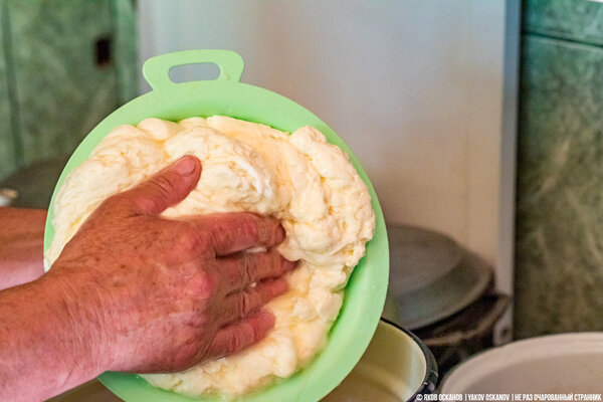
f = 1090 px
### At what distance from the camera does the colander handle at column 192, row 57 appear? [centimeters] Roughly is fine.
roughly 79 cm

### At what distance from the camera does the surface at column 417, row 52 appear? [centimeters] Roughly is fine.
roughly 104 cm

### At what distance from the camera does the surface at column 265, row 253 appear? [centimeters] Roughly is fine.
roughly 80 cm

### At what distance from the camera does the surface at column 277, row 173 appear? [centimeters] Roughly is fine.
roughly 79 cm

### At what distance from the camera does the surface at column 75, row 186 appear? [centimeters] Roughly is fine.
roughly 76 cm

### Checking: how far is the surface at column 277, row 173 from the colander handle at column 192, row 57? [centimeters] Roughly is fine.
roughly 11 cm

